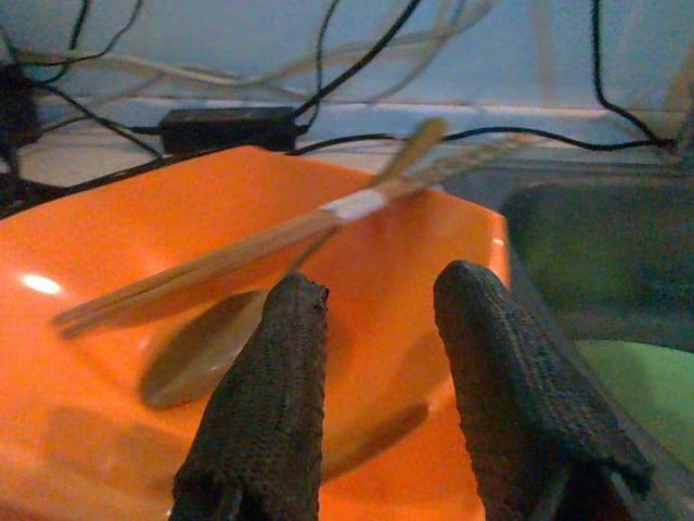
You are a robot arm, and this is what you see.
(1) Which has the larger distance to the camera, the wooden spoon @ (201,358) or point (23,50)?
Solution: point (23,50)
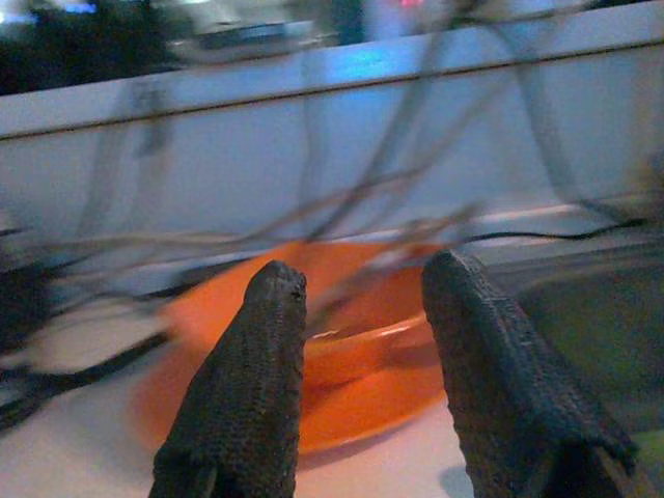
(2) Which has the larger distance to the camera, the orange plate @ (343,410) or point (363,182)?
Solution: point (363,182)
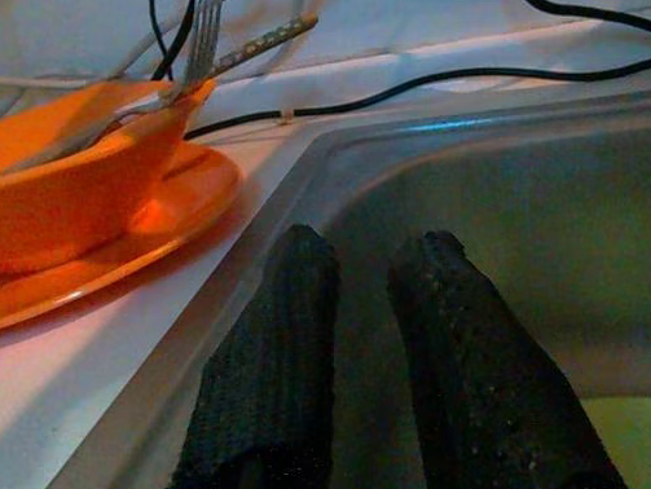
(3) Which has the larger distance to the camera, point (303,155) or point (60,336)?
Solution: point (303,155)
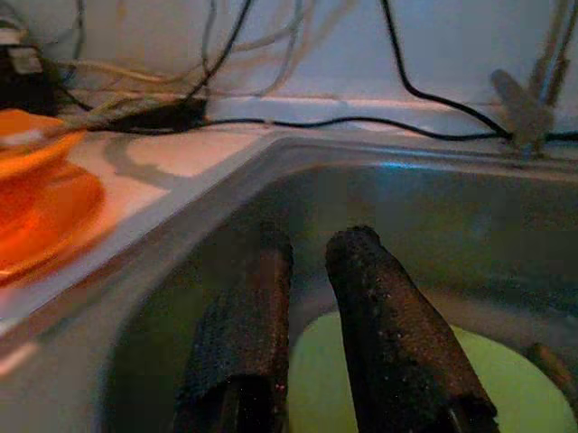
(4) Which has the larger distance to the camera, the green plate @ (506,379) or point (181,216)?
Solution: green plate @ (506,379)
